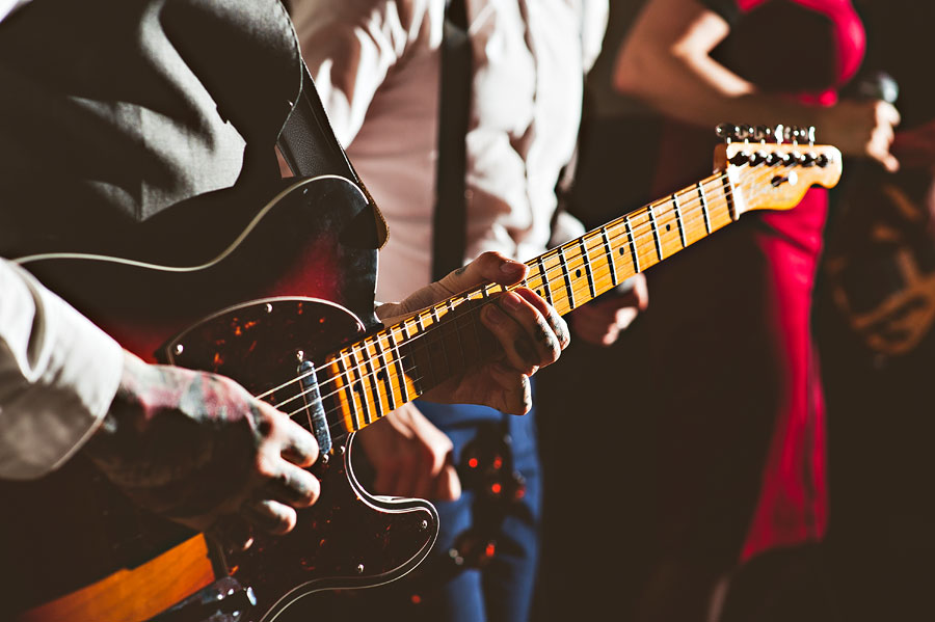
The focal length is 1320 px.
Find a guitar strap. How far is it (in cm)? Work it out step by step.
Location: (318, 145)
Endpoints: (301, 62), (382, 245)
Size in the image = √((382 - 301)² + (245 - 62)²) = 200 px
Physical size ≈ 16.5 cm
Depth = focal length × physical size / size in the image = 1320 × 16.5 / 200 = 108.9 cm
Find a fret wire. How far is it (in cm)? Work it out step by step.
Location: (398, 364)
Endpoints: (390, 330), (406, 401)
Size in the image = √((406 - 390)² + (401 - 330)²) = 73 px
Physical size ≈ 5.8 cm
Depth = focal length × physical size / size in the image = 1320 × 5.8 / 73 = 104.9 cm
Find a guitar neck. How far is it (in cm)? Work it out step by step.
Location: (548, 275)
Endpoints: (336, 397), (731, 191)
Size in the image = √((731 - 336)² + (397 - 191)²) = 445 px
Physical size ≈ 37.2 cm
Depth = focal length × physical size / size in the image = 1320 × 37.2 / 445 = 110.3 cm
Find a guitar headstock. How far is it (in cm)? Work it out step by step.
Location: (774, 164)
Endpoints: (715, 161), (840, 168)
Size in the image = √((840 - 715)² + (168 - 161)²) = 125 px
Physical size ≈ 12.4 cm
Depth = focal length × physical size / size in the image = 1320 × 12.4 / 125 = 130.9 cm
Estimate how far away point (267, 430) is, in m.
0.900
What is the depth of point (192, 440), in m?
0.873
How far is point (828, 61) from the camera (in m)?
1.678
